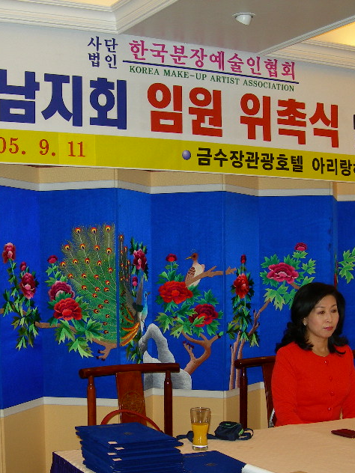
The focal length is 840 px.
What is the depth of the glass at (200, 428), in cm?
298.8
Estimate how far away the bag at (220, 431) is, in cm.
315.5
